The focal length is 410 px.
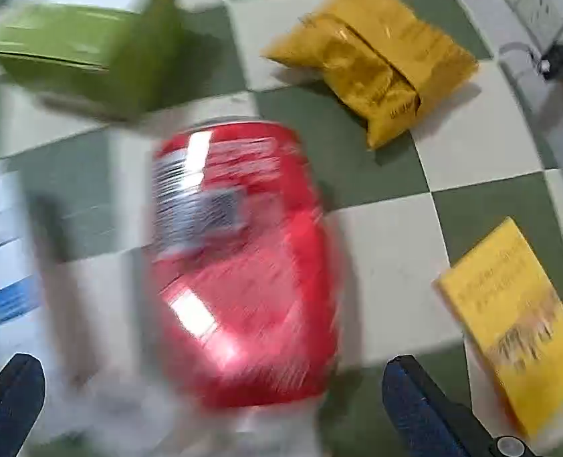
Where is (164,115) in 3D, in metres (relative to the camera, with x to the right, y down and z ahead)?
(-0.065, -0.065, 0.222)

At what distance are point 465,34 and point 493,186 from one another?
0.11 meters

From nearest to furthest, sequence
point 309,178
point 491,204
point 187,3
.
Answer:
1. point 309,178
2. point 491,204
3. point 187,3

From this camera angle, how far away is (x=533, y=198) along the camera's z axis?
211 mm

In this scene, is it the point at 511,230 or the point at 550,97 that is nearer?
the point at 511,230

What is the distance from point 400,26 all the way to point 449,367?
0.17 m

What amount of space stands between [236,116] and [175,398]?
0.497 feet

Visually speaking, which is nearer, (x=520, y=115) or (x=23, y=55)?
(x=23, y=55)

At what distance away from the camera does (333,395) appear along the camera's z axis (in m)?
0.19

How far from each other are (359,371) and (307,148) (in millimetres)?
116

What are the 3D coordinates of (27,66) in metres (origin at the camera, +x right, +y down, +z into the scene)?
(-0.129, -0.088, 0.174)

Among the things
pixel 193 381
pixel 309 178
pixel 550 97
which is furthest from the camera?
pixel 550 97

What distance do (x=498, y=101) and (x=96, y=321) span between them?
0.877 feet

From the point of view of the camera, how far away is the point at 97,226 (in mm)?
206

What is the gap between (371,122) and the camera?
20.1cm

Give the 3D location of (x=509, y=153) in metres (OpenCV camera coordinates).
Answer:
(0.138, -0.045, 0.218)

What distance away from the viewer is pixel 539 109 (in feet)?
1.85

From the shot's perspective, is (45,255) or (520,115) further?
(520,115)

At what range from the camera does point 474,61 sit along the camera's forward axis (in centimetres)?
20.4

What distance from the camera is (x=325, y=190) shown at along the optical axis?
8.32 inches

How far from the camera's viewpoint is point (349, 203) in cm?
21.0

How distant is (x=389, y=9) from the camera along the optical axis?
7.61 inches

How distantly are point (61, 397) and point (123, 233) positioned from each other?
91 mm
